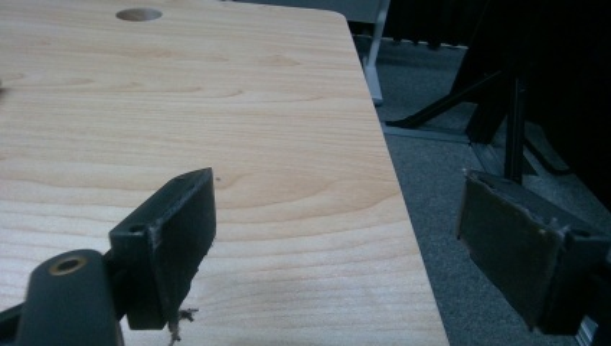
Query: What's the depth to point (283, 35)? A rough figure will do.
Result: From the viewpoint of this photo, point (283, 35) is 14 in away.
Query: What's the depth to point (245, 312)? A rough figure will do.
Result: From the viewpoint of this photo, point (245, 312) is 5 in away.
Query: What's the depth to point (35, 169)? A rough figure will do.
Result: From the viewpoint of this photo, point (35, 169) is 7 in away.
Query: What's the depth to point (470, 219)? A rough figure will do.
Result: From the viewpoint of this photo, point (470, 219) is 4 in away.
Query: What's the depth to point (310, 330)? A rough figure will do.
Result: From the viewpoint of this photo, point (310, 330) is 5 in away.
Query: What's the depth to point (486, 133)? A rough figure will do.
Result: From the viewpoint of this photo, point (486, 133) is 49 in away.
